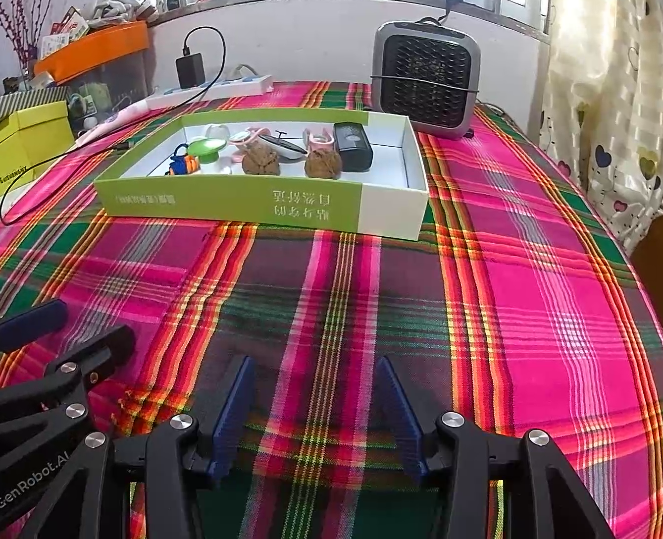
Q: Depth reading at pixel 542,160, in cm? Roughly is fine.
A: The depth is 32 centimetres.
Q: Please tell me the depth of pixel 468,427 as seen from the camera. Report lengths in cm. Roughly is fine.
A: About 7 centimetres.
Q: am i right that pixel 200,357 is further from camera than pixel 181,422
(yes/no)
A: yes
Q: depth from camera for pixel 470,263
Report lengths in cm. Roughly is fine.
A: The depth is 17 centimetres.
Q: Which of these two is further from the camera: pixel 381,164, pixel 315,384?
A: Pixel 381,164 is the farther one.
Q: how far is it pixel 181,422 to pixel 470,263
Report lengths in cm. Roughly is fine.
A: That's roughly 17 centimetres.
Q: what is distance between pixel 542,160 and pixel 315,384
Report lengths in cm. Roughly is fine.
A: They're about 40 centimetres apart.
